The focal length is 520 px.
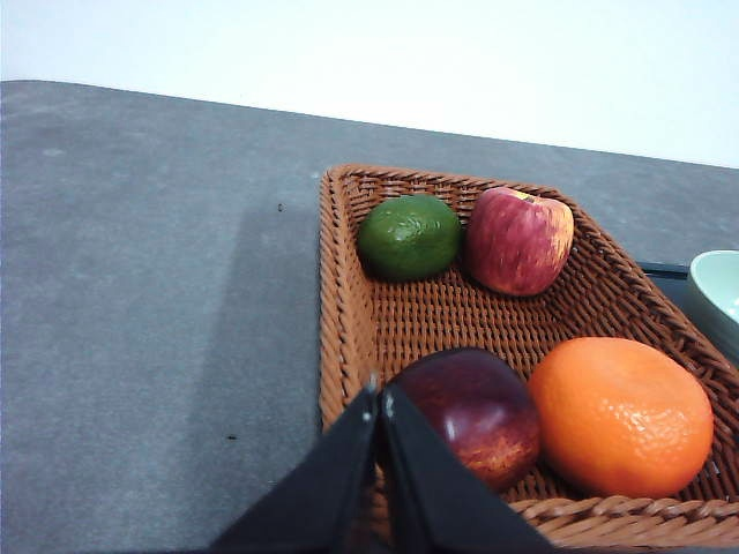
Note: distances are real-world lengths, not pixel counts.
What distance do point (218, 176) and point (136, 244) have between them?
141 millimetres

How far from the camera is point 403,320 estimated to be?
332 mm

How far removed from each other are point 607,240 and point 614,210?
0.25 meters

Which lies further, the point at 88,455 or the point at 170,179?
the point at 170,179

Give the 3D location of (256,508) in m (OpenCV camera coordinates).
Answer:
(-0.019, 0.034, 0.077)

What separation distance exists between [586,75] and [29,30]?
2.281 feet

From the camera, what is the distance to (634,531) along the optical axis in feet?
0.56

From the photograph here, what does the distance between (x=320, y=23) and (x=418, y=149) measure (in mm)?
193

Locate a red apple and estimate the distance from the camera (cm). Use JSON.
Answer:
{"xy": [520, 240], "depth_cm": 33.6}

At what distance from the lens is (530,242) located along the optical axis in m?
0.34

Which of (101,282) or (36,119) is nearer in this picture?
(101,282)

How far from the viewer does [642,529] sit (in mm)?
173

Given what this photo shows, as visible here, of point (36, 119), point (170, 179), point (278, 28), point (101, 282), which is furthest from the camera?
point (278, 28)

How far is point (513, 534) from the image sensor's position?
0.07 meters

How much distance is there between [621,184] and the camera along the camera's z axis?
66.4cm

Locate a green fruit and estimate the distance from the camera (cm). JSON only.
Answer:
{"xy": [409, 238], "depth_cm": 33.7}

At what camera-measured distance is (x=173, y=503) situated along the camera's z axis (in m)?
0.22

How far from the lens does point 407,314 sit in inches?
13.31

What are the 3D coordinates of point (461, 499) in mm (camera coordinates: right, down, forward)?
(12, 34, 79)

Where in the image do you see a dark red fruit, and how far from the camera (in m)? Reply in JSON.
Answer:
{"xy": [475, 413], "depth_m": 0.196}
